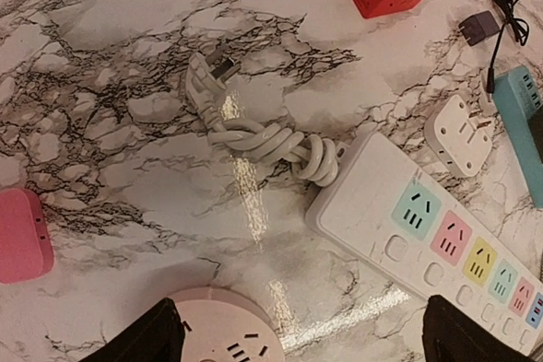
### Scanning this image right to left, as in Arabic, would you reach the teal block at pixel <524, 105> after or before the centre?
before

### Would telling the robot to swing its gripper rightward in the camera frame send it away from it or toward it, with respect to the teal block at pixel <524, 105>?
toward it

